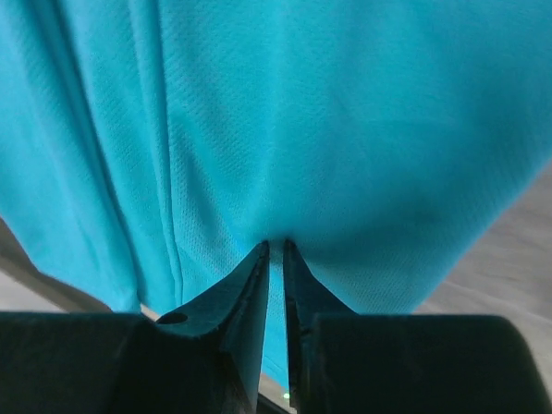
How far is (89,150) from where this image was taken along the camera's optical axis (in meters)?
0.145

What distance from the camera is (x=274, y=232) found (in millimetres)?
137

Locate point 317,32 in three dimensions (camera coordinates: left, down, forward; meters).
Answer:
(-0.010, -0.041, 0.086)

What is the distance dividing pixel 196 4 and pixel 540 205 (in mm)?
103

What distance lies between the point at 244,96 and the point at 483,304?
110 millimetres

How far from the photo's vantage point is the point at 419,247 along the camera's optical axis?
0.381 feet

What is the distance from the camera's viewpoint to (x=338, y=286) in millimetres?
144

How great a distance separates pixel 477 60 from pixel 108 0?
94mm

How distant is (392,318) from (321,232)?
9.5cm

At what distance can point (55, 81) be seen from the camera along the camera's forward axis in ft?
0.408

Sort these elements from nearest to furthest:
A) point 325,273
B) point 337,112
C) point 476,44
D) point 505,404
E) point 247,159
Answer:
point 505,404 → point 476,44 → point 337,112 → point 247,159 → point 325,273

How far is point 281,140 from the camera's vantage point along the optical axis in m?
0.110

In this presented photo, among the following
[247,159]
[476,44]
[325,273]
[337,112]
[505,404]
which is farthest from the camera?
[325,273]

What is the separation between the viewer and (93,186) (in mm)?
159

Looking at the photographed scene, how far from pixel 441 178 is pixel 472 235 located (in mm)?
23

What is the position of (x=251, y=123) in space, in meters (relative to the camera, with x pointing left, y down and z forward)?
(0.008, -0.025, 0.111)

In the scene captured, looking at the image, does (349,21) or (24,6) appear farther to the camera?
(24,6)

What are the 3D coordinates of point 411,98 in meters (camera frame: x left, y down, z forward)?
(-0.033, -0.027, 0.088)

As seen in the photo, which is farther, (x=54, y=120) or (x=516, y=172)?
(x=54, y=120)

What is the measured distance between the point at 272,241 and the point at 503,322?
0.361 feet

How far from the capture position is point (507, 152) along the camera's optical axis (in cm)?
8.7

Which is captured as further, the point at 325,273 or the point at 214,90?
the point at 325,273

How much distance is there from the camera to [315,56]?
0.090 metres
